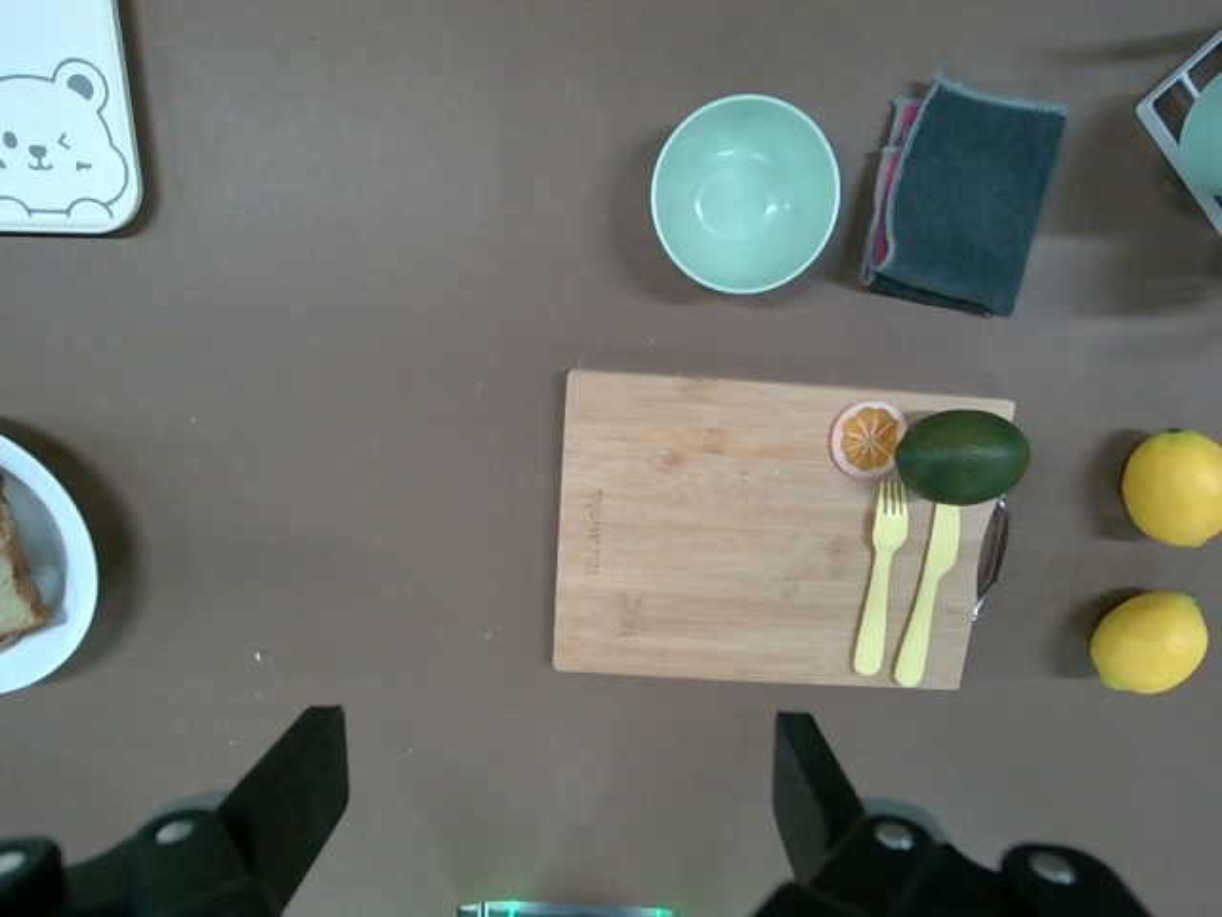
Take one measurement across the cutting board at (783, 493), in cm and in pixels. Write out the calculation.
Real size ≈ 23.8 cm
Edges: (772, 682), (790, 384)
Size in the image = sqrt((790 - 772)^2 + (682 - 384)^2) = 299 px
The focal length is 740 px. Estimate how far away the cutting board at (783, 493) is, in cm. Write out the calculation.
Depth = focal length * real size / size in the image = 740 * 23.8 / 299 = 58.9 cm
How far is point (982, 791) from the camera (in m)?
0.63
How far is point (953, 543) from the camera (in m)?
0.56
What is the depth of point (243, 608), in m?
0.59
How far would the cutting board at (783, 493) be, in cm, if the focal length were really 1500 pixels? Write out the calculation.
Depth = focal length * real size / size in the image = 1500 * 23.8 / 299 = 119.4 cm
